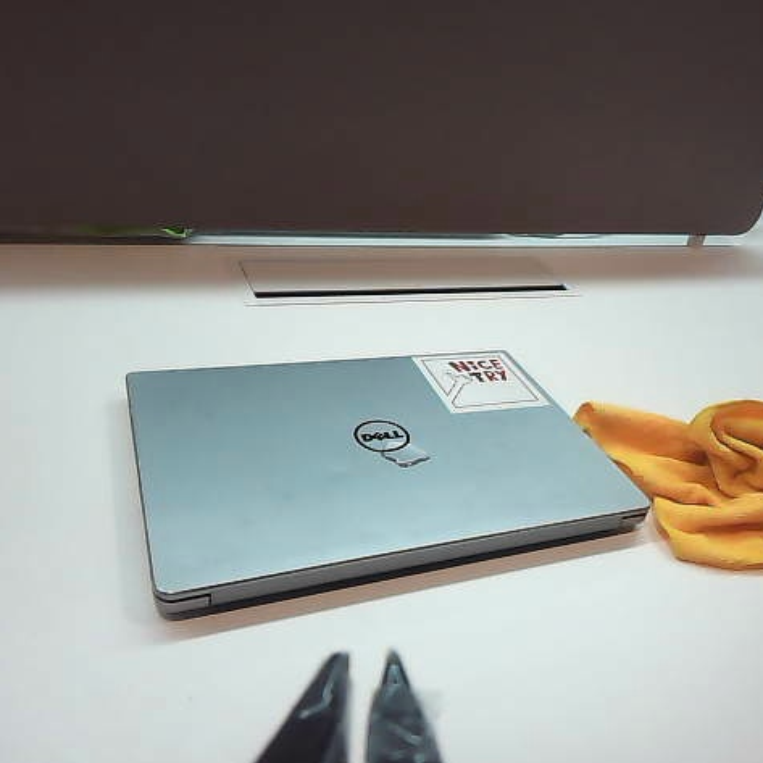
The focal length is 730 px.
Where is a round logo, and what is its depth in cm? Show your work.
Position in the image: (379, 434)
Endpoints: (354, 437), (408, 437)
Size in pixels = 408 - 354 = 54 px
True size ≈ 4.0 cm
Depth = focal length × true size / size in pixels = 730 × 4.0 / 54 = 54.1 cm
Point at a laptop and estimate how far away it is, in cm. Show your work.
Position in the image: (292, 476)
Endpoints: (142, 497), (589, 439)
Size in pixels = √((589 - 142)² + (497 - 439)²) = 451 px
True size ≈ 31.8 cm
Depth = focal length × true size / size in pixels = 730 × 31.8 / 451 = 51.5 cm
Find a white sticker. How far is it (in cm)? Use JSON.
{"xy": [468, 379], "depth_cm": 61.4}
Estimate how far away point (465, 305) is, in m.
0.794
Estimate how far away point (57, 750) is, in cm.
32.1
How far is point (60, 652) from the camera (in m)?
0.362
